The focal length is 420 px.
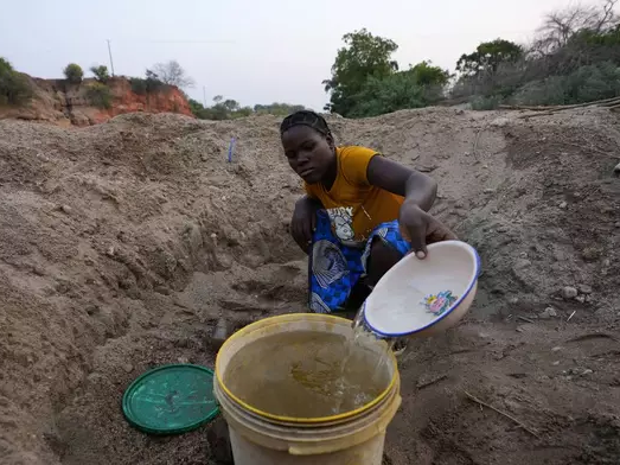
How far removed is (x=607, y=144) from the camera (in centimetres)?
322

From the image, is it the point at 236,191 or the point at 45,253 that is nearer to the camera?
the point at 45,253

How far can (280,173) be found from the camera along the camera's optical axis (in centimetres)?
429

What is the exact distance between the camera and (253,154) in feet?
14.6

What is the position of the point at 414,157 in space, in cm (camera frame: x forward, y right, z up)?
(426, 104, 75)

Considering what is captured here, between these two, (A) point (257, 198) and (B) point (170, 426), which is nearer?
(B) point (170, 426)

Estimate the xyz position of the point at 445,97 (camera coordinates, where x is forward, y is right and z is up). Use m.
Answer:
(14.03, 4.40, 4.41)

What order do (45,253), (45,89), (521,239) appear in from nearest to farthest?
(45,253), (521,239), (45,89)

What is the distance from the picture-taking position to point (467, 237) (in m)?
3.02

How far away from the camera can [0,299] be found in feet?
5.89

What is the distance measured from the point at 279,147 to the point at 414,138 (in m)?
1.45

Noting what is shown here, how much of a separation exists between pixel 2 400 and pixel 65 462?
13.4 inches

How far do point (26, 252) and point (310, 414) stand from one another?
5.75 feet

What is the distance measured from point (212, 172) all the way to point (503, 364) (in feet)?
9.72

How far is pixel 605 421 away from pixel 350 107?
14.1 meters

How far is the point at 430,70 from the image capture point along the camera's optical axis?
17.6m

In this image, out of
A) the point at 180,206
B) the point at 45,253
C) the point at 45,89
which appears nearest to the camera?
the point at 45,253

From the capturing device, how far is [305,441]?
1.13 metres

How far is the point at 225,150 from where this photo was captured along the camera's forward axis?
437 centimetres

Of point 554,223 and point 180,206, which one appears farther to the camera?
point 180,206

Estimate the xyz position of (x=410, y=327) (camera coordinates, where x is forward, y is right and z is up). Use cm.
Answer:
(140, 33, -31)

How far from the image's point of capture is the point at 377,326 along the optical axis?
1436 mm

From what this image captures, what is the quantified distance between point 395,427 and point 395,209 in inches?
41.1
